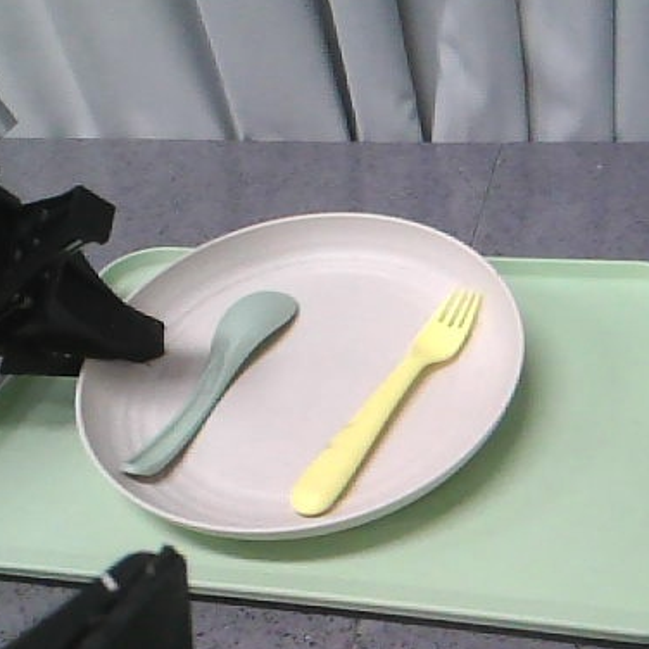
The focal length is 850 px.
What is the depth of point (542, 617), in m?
0.332
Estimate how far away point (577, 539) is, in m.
0.369
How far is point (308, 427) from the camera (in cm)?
43.8
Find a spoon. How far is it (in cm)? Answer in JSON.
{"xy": [256, 316], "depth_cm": 49.8}
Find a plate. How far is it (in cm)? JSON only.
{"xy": [368, 277], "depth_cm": 52.1}
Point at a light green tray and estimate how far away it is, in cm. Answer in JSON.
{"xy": [575, 530], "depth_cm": 37.2}
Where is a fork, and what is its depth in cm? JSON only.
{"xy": [441, 337], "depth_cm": 47.9}
